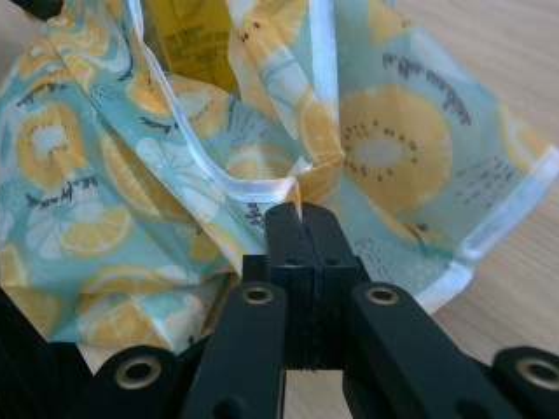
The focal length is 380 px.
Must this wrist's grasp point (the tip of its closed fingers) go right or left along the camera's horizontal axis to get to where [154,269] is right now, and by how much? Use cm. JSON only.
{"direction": "left", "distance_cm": 5.8}

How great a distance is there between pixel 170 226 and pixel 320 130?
0.261 ft

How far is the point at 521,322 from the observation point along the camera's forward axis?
6.57 inches

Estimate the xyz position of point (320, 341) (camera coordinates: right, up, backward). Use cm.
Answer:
(0.9, -2.8, -8.2)

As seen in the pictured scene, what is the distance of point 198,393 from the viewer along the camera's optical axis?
49mm

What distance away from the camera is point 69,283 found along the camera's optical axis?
161mm

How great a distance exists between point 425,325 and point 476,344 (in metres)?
0.122

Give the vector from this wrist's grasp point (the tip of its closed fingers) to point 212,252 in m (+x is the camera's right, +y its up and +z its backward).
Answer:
(-0.033, -0.012, -0.052)

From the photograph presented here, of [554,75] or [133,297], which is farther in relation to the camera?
[554,75]

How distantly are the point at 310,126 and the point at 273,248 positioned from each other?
0.056 m

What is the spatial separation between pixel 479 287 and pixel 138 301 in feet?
0.508

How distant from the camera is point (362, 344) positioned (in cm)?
6.7

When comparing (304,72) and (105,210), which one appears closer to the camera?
(304,72)

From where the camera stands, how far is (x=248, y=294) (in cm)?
7.3

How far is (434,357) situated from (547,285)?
0.155 meters

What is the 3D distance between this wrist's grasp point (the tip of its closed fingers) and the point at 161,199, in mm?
76

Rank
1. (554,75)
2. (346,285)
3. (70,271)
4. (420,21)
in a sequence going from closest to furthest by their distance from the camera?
1. (346,285)
2. (70,271)
3. (554,75)
4. (420,21)

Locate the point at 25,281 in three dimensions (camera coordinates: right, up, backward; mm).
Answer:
(-112, -32, -162)

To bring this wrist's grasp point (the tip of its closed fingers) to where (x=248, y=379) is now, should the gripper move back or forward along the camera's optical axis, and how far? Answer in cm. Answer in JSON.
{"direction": "back", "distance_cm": 6.1}

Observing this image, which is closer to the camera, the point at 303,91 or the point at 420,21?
the point at 303,91

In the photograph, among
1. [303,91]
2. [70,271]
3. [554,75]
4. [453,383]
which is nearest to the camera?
[453,383]

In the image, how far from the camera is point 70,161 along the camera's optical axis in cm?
17.5

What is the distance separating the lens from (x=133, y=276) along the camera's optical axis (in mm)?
162

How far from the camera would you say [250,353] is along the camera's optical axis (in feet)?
0.185

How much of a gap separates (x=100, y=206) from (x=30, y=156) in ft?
0.161

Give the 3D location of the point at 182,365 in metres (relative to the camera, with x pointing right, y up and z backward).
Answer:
(-0.015, -0.024, -0.059)

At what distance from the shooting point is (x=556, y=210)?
197 mm
